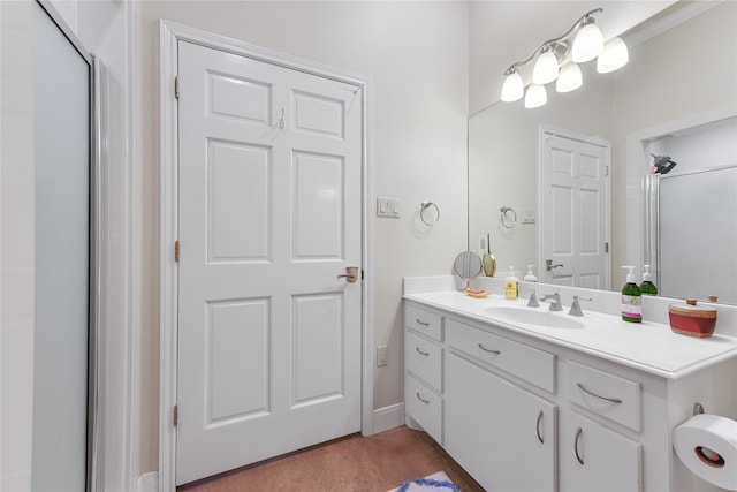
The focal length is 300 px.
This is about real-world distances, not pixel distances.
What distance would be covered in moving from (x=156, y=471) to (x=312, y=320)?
911 millimetres

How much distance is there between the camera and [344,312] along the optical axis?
5.48 ft

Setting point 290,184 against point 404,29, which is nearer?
point 290,184

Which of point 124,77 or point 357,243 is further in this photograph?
point 357,243

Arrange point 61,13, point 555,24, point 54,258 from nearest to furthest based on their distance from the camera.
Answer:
1. point 54,258
2. point 61,13
3. point 555,24

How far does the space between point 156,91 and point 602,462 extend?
2084mm

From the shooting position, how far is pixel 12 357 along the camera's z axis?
0.34 meters

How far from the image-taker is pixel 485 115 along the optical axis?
76.0 inches

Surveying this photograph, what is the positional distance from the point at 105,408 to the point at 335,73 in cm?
181

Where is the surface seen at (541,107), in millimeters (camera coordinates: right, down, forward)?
(940, -749, 1613)

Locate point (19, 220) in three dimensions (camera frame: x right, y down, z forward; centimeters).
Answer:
(-42, -3, 36)

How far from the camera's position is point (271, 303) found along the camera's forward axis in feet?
4.90

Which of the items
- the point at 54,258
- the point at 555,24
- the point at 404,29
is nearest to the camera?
the point at 54,258

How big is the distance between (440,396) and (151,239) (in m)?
1.52

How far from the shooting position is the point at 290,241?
1535 mm

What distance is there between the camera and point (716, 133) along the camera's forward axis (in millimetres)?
1020

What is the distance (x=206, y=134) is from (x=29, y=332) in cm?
122

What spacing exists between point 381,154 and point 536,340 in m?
1.24

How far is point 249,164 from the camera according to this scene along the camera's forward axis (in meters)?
1.45

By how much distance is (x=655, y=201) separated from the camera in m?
1.17

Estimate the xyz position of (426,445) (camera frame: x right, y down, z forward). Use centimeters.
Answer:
(32, 110, 164)

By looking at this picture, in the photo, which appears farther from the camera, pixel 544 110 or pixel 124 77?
pixel 544 110

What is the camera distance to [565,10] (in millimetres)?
1468
